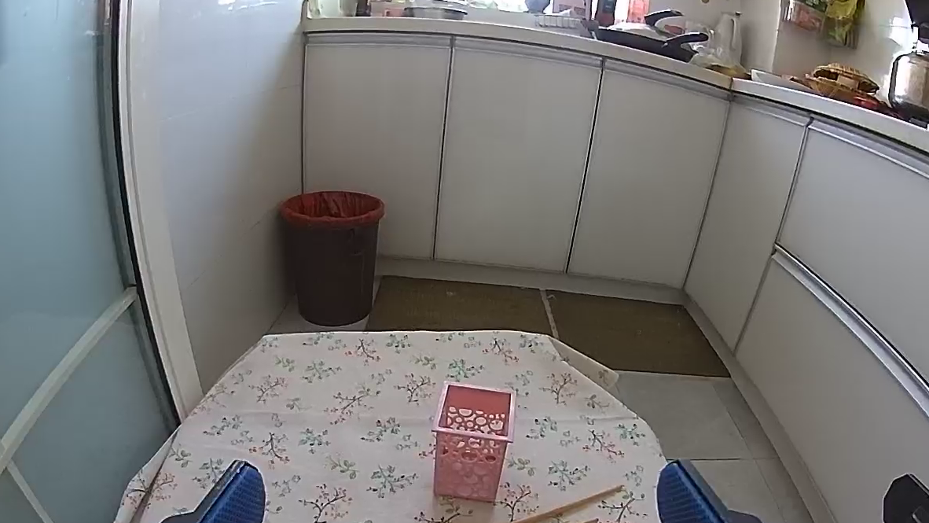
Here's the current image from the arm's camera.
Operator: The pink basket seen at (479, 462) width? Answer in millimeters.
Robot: 69mm
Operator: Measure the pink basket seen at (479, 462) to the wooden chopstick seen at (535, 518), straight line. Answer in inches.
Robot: 3.6in
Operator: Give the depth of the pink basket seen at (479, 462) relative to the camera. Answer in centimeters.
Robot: 46.2cm
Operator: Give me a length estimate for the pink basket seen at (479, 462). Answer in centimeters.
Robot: 11.8cm
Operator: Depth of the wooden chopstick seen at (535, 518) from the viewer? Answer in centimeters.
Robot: 47.5cm
